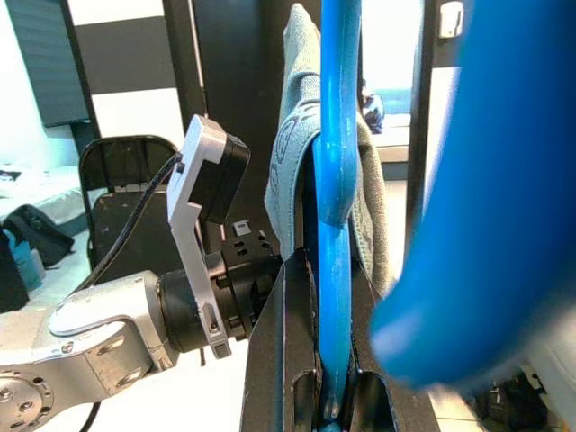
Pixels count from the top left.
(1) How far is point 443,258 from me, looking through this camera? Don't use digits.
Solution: seven centimetres
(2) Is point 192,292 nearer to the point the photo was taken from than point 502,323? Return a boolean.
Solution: false
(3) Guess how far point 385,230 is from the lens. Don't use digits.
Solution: twelve centimetres
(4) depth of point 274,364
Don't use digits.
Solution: seven centimetres
